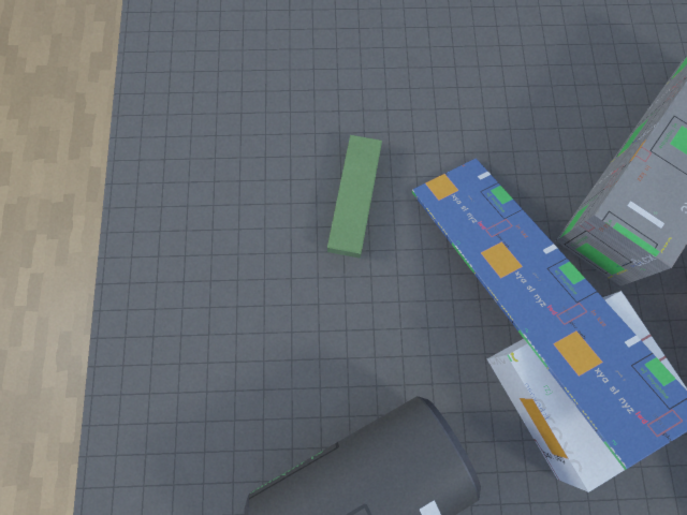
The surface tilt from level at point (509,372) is 90°.
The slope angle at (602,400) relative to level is 18°.
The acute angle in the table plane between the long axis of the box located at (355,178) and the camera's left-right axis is 79°.
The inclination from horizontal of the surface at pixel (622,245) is 90°.
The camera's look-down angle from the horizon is 75°.
